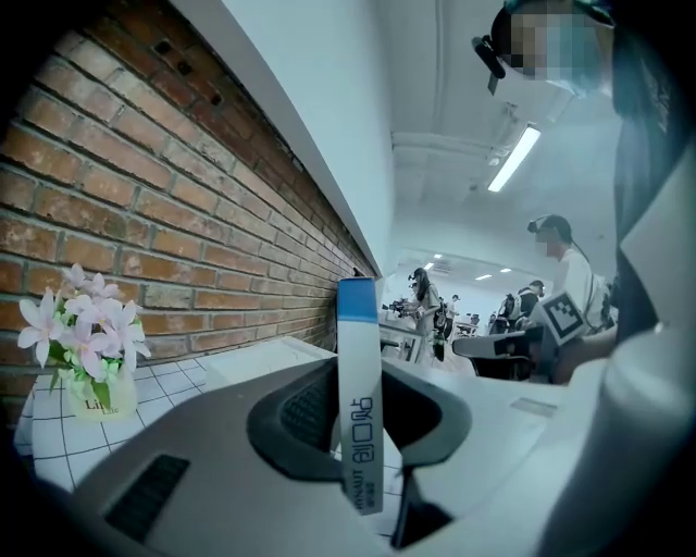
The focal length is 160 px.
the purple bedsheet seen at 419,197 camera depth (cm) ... can't see any purple bedsheet
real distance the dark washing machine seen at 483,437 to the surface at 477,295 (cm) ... not in the image
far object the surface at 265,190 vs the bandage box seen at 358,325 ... surface at 265,190
